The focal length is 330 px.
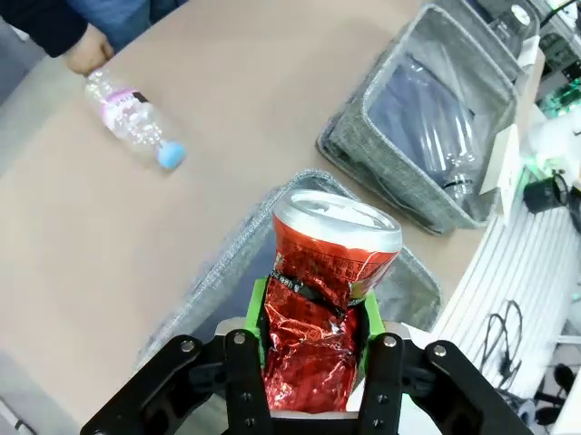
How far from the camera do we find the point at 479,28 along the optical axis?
0.431 meters

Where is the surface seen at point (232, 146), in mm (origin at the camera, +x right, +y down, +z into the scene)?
(-72, -94, 398)

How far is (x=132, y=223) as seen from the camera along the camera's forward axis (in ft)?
1.178

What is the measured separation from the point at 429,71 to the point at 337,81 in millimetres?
174

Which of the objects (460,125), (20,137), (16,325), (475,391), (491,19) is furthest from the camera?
(20,137)

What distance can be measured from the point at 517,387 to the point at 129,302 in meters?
0.829

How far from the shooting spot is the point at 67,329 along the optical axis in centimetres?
32.1

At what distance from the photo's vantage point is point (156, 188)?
37.1 cm

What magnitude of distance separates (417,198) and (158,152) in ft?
0.992

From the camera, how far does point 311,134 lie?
42.3 centimetres

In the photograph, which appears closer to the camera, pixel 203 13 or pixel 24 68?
pixel 203 13

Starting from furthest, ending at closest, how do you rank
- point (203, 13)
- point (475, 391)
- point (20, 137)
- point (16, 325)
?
point (20, 137) → point (203, 13) → point (16, 325) → point (475, 391)

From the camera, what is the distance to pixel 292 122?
0.420 meters

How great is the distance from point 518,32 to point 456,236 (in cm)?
46.7

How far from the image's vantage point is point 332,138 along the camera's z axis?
384 mm

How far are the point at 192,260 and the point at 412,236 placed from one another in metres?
0.290

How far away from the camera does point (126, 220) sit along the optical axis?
0.358m

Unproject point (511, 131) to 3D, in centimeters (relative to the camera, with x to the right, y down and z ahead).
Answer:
(32.9, -13.5, 40.0)

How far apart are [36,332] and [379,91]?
572 millimetres

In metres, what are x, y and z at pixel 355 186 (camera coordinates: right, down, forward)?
(0.085, -0.047, 0.426)

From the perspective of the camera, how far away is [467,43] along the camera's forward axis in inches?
16.10

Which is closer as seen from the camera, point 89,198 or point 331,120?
point 89,198

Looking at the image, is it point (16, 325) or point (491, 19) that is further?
point (491, 19)
